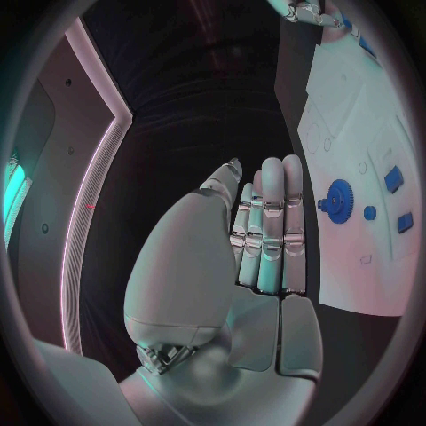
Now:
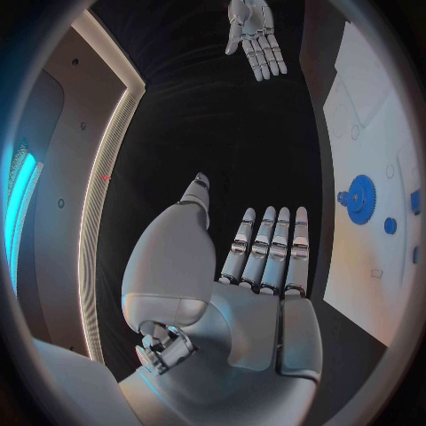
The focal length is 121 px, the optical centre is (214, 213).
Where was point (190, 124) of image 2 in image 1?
[175, 156]
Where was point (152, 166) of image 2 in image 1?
[137, 197]
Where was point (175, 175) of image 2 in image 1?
[160, 206]
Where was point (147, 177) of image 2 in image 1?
[133, 209]
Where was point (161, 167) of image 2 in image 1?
[146, 198]
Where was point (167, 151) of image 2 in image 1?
[152, 182]
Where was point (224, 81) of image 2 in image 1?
[206, 114]
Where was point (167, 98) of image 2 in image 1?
[153, 131]
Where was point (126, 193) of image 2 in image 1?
[111, 224]
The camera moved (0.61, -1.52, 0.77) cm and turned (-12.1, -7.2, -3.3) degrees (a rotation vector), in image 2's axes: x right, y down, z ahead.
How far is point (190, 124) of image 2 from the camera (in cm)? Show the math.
Same point in image 1: (175, 156)
Lens distortion: too large to triangulate
Depth ≈ 81.0 cm
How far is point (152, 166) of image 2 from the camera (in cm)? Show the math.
Same point in image 1: (137, 197)
Lens distortion: too large to triangulate
Depth ≈ 89.4 cm
